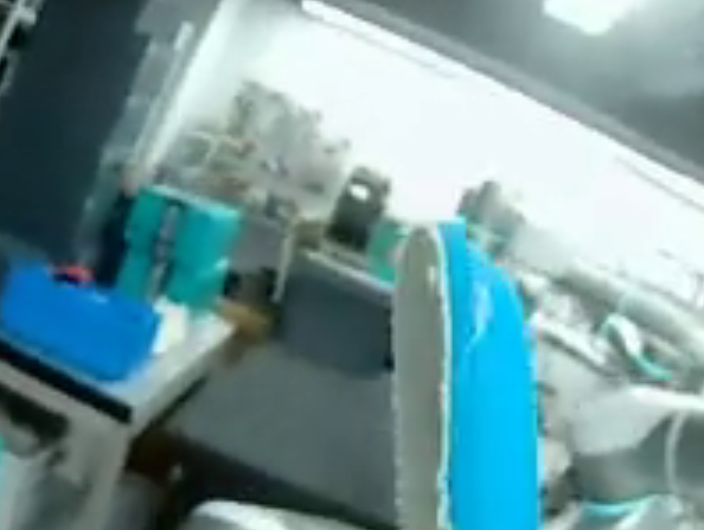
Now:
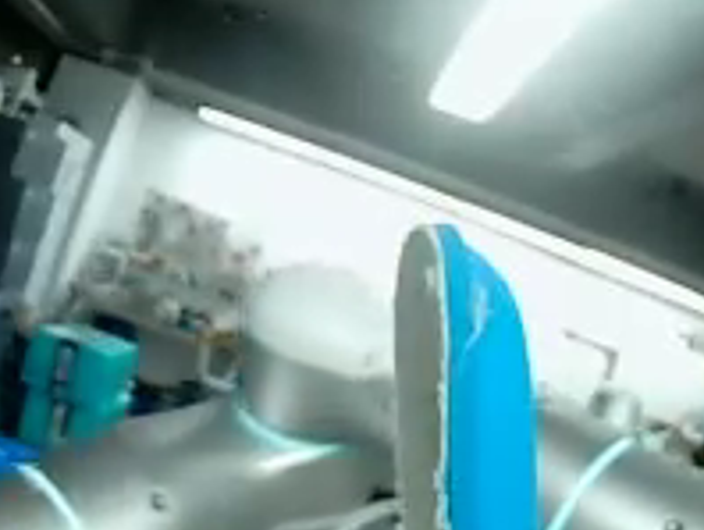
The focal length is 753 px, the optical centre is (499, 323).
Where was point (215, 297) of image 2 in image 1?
[303, 188]
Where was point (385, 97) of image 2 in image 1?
[496, 4]
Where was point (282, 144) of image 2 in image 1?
[386, 40]
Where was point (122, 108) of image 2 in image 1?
out of view
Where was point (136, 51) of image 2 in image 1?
out of view
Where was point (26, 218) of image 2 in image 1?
[146, 73]
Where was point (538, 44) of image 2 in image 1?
out of view
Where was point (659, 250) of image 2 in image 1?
out of view
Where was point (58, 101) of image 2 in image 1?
out of view
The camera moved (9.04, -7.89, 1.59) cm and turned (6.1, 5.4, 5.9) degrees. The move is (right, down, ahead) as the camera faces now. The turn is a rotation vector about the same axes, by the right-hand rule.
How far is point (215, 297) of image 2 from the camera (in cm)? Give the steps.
In image 1: (303, 188)
Lens distortion: too large to triangulate
Depth ~ 631.1 cm
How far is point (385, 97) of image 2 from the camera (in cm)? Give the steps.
In image 1: (496, 4)
Lens distortion: too large to triangulate
Depth ~ 605.3 cm
